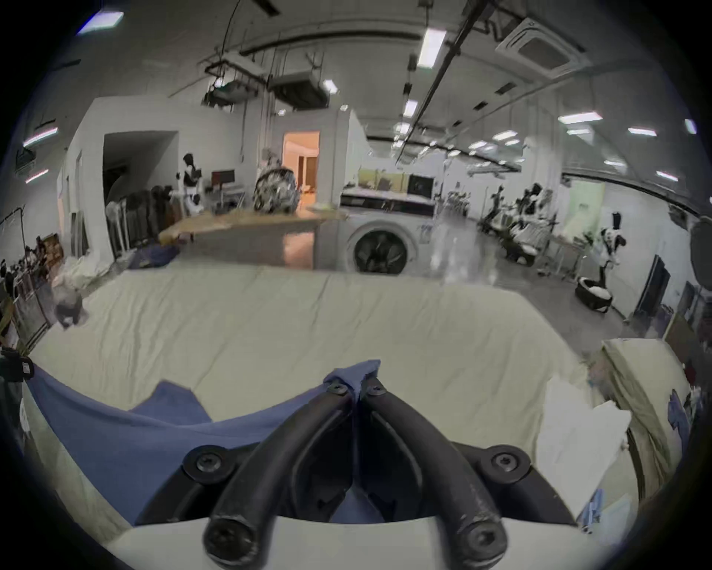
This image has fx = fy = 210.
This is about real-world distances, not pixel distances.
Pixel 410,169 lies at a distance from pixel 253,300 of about 25.5 feet.
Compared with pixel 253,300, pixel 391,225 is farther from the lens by 2.0 feet.
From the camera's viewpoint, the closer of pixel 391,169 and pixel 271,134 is pixel 271,134.
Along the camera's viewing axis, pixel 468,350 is 1.5 feet out.
